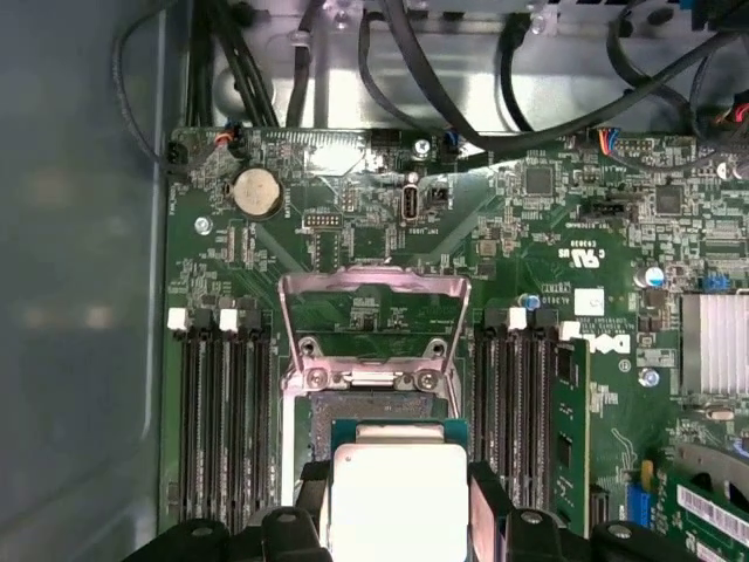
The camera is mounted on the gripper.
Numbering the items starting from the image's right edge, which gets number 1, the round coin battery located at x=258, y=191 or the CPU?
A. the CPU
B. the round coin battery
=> A. the CPU
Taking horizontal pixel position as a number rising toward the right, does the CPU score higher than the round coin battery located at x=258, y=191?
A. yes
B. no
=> A. yes
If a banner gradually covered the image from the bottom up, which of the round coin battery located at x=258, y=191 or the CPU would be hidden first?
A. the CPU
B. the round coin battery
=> A. the CPU
